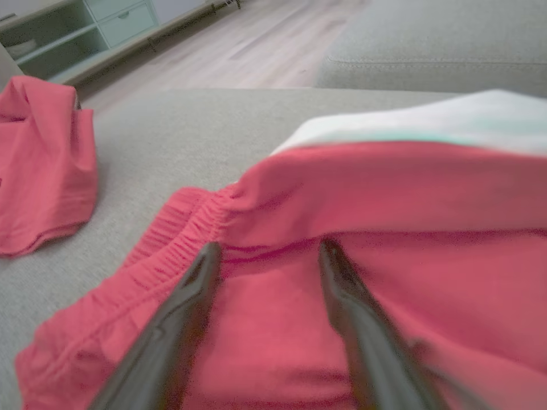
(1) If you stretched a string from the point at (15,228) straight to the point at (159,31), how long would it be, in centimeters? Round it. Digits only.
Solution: 242
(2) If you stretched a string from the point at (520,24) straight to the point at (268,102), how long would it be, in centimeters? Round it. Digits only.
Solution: 32
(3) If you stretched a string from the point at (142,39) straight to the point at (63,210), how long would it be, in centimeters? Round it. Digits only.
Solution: 230
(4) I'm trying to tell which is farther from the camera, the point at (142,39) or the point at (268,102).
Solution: point at (142,39)
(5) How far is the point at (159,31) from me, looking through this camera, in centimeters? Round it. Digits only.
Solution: 212
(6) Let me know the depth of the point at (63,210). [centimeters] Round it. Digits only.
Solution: 18
